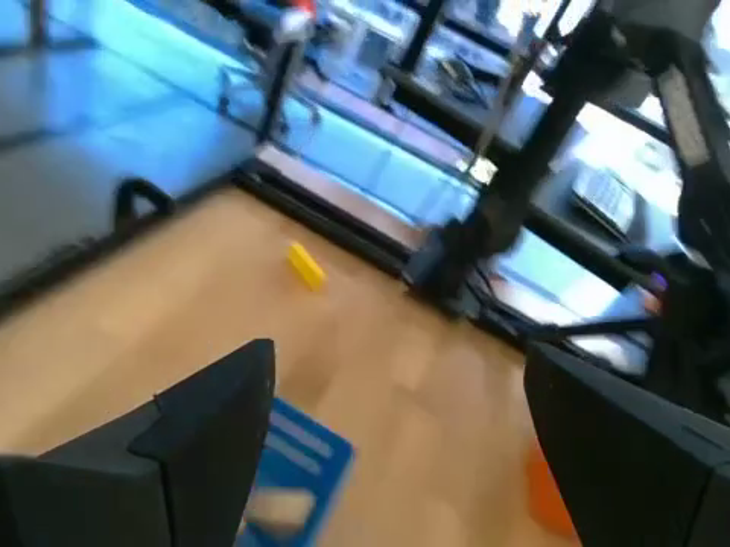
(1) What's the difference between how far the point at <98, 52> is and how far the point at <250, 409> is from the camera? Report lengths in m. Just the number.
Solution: 2.88
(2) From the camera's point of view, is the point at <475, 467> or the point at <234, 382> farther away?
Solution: point at <475, 467>
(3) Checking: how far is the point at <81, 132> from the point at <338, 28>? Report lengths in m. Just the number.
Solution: 1.32
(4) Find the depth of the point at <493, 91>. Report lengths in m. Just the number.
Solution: 1.28
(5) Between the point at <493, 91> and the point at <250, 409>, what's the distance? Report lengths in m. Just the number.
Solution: 1.34
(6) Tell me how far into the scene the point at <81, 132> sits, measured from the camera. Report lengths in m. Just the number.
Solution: 2.29
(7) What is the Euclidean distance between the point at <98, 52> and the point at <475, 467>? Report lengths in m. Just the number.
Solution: 3.37
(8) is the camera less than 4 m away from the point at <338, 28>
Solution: yes
